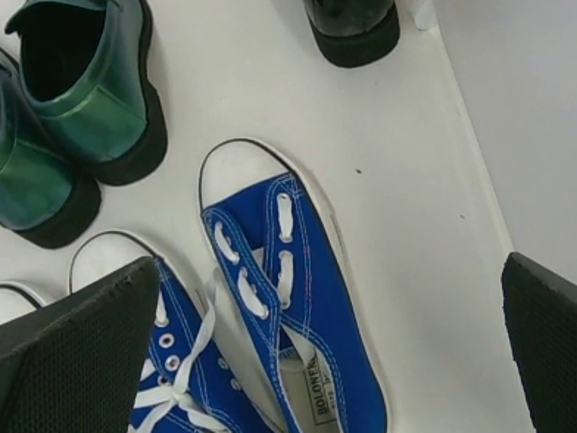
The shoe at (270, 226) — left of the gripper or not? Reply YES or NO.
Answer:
YES
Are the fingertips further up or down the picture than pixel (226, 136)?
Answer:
Down.
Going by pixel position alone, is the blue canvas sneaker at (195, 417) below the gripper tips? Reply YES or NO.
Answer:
YES.
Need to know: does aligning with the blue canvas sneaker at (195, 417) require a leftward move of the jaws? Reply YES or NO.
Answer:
YES
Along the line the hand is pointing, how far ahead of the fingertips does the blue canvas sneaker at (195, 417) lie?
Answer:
Roughly 3.7 centimeters.
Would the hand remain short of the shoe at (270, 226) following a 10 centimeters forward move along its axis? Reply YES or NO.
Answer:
YES
